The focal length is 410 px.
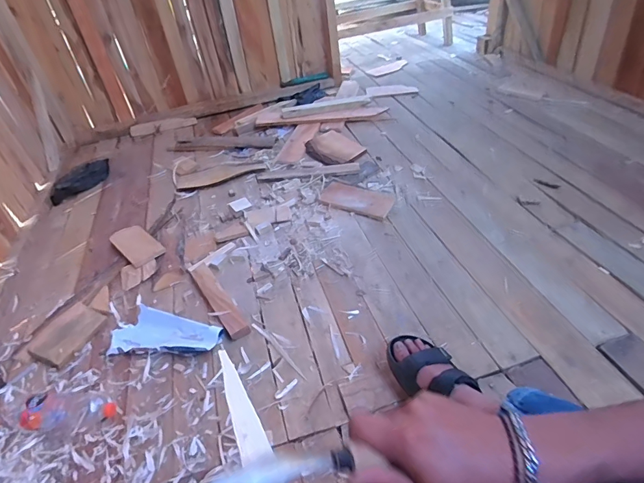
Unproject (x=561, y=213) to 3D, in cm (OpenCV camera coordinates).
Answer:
(68.0, -7.8, 116.5)

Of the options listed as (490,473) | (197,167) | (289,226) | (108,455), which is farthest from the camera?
(197,167)

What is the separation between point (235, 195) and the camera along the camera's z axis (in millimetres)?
1424

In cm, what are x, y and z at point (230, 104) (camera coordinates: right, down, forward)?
(-45.1, -67.6, 204.5)

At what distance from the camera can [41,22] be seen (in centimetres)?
170.7

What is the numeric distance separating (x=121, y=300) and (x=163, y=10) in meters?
1.360

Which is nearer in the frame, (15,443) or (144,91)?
(15,443)

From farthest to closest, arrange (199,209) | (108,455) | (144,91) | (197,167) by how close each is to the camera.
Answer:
1. (144,91)
2. (197,167)
3. (199,209)
4. (108,455)

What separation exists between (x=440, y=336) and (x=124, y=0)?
1858mm

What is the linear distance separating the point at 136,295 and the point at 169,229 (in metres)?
0.269

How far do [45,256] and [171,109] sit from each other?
103.4 centimetres

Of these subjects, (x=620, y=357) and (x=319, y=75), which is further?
(x=319, y=75)

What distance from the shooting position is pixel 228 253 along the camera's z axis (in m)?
1.169

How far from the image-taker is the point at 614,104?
157.7 centimetres

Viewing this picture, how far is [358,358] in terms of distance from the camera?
0.874 metres

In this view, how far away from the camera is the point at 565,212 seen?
3.828 ft

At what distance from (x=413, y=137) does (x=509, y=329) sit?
917 mm

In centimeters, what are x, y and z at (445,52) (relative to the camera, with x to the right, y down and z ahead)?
(69.4, -106.8, 232.0)

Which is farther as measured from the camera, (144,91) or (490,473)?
(144,91)

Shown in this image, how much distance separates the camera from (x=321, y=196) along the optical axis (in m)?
1.316

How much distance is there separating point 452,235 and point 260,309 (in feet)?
1.847

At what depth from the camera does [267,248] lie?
1.191 metres

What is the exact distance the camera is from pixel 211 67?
1.959 m
